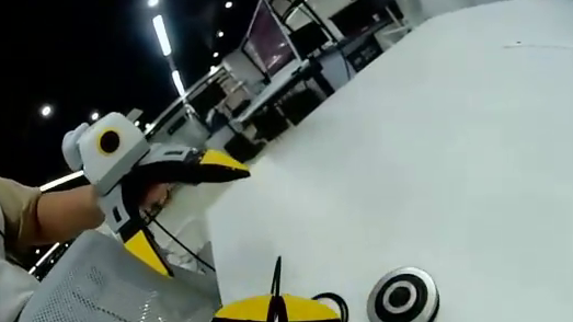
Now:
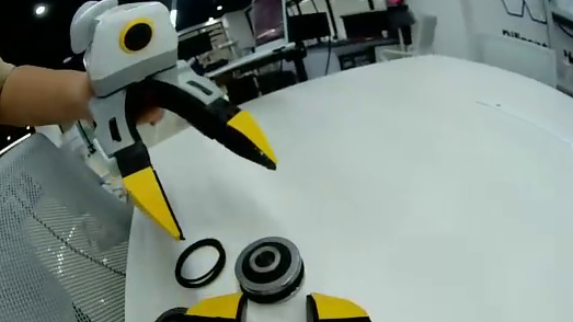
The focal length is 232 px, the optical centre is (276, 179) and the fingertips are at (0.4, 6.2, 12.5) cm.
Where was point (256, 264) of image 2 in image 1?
[391, 304]
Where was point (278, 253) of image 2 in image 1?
[412, 287]
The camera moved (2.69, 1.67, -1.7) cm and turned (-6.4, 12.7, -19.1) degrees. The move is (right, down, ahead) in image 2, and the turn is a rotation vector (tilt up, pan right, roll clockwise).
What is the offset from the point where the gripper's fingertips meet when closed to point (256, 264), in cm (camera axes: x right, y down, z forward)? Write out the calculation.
In image 1: (391, 304)
Lens distortion: too large to triangulate
Depth by eye ~ 13.3 cm
Right of the camera ~ -1.2 cm
Down from the camera ~ 5.1 cm
From the fingertips = (right, down, depth) - fingertips = (-1.2, 5.1, 13.3) - (0.4, 6.2, 12.5) = (-1.6, -1.1, 0.8) cm
Between the fingers? maybe
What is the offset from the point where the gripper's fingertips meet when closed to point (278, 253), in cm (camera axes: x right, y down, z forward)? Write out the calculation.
In image 1: (412, 287)
Lens distortion: too large to triangulate
Depth by eye ~ 13.5 cm
Right of the camera ~ 0.1 cm
Down from the camera ~ 4.5 cm
From the fingertips = (right, down, depth) - fingertips = (0.1, 4.5, 13.5) - (0.4, 6.2, 12.5) = (-0.3, -1.7, 1.0) cm
Between the fingers? maybe
